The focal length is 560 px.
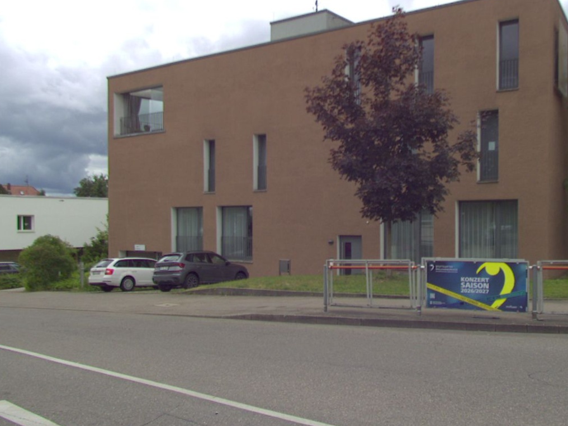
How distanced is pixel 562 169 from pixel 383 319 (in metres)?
14.6

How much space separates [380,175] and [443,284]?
564cm

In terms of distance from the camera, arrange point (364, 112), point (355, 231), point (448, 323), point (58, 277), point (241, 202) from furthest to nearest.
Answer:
point (58, 277) > point (241, 202) > point (355, 231) > point (364, 112) > point (448, 323)

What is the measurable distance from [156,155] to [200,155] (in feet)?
10.5

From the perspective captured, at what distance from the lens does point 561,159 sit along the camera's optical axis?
21.3 metres

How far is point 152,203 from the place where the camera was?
98.1 feet

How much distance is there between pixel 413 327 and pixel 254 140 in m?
17.4

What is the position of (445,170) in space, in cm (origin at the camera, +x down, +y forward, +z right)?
(-116, 1577, 461)

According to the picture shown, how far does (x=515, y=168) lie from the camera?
63.9ft

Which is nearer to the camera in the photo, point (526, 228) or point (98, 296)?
point (526, 228)

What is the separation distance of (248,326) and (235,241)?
626 inches

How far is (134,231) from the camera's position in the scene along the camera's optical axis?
30.7 metres

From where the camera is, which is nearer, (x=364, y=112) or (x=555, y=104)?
(x=364, y=112)

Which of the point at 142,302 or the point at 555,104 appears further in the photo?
the point at 555,104

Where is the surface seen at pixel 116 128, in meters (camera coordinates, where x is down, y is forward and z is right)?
(-4.59, 31.89, -9.43)

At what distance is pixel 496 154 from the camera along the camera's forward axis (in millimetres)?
20283

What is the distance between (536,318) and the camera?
9.66 metres

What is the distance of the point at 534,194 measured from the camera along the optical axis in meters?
19.1

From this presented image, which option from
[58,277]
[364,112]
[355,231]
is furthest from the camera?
[58,277]

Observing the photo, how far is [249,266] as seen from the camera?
86.1 ft

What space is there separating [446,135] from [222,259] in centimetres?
1039

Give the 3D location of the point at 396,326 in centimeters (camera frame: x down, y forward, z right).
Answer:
(205, 1023, 209)

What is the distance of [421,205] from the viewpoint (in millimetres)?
16683
